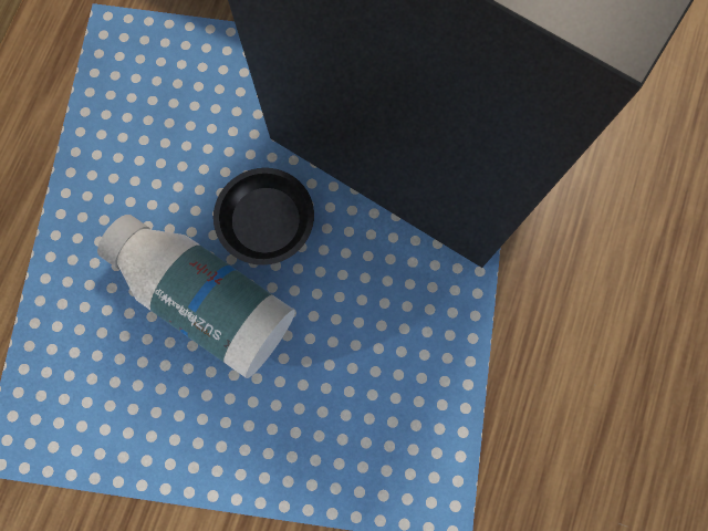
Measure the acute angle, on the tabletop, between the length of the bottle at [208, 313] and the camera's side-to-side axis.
34°.

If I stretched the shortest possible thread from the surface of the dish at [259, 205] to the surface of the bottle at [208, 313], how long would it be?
8 millimeters.

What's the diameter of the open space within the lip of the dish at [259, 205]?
54 millimeters.

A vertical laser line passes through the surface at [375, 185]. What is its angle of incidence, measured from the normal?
90°.

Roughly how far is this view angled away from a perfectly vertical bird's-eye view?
12°.

